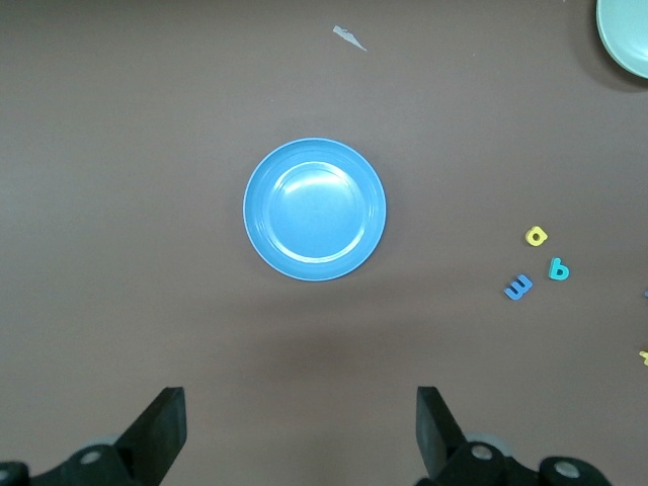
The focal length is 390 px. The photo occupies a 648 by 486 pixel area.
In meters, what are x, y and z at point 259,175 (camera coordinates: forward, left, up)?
(0.544, 0.093, 0.099)

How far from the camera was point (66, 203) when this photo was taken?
0.570 m

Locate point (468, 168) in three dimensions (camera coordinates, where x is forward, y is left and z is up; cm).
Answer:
(55.5, -20.0, 11.2)

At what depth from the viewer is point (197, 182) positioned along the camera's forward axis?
564mm

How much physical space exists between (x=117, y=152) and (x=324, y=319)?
38.5 cm

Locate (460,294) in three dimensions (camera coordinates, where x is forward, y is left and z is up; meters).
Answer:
(0.574, -0.195, -0.068)

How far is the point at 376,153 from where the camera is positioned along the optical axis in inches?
21.85

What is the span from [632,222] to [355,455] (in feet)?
1.753

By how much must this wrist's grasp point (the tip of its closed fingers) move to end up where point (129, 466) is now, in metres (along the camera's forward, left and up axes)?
(-0.054, 0.046, 0.000)

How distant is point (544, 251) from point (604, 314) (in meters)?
0.133

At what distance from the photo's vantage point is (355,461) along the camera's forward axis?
23.84 inches

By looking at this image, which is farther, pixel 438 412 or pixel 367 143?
pixel 367 143

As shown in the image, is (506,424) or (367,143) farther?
(506,424)

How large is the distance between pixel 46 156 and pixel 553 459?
2.240 feet

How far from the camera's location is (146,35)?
0.542m

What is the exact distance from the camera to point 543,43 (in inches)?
20.99

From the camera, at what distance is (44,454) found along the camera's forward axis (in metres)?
0.615

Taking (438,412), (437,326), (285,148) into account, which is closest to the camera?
(438,412)

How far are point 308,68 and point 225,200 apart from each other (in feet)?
0.720

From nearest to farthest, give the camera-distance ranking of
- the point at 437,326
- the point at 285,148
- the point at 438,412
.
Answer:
the point at 438,412
the point at 285,148
the point at 437,326

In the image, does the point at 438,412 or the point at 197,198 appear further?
the point at 197,198

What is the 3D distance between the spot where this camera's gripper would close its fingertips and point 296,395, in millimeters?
463

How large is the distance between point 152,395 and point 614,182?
0.751 meters

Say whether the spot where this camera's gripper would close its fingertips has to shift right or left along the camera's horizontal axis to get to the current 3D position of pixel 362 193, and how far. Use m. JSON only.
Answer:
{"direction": "right", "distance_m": 0.061}

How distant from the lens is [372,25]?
535mm

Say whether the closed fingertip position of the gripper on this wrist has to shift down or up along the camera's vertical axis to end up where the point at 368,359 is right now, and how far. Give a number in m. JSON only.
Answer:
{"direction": "down", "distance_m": 0.106}

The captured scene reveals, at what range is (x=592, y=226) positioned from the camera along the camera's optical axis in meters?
0.560
